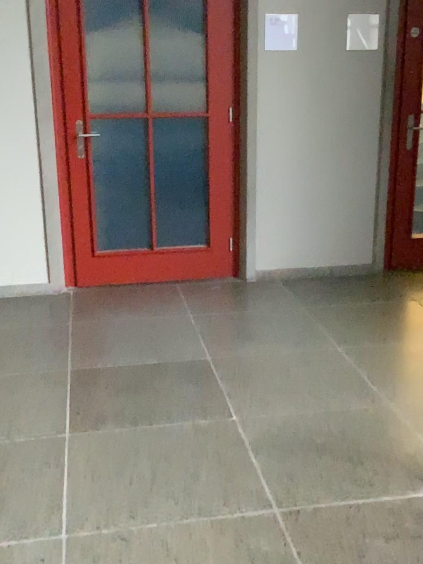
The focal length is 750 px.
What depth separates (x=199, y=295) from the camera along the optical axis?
4730 mm

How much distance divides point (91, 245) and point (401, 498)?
9.50 ft

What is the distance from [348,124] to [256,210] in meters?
0.84

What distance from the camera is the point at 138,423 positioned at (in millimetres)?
3111

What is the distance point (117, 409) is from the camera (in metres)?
3.24

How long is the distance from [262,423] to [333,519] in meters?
0.71

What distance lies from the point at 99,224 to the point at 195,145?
811mm

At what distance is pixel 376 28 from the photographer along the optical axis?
476 centimetres

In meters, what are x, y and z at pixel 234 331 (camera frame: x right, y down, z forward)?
(0.13, 0.27, 4.14)

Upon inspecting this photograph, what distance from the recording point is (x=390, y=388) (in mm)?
3403

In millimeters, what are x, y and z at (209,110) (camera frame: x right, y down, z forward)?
(-12, -1101, 4789)

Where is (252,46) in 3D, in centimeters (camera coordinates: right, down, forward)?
(26, -148, 468)

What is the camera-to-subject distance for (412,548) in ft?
7.56

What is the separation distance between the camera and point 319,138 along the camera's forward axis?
4.90m

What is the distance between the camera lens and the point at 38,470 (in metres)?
2.76

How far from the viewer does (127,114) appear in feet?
15.5
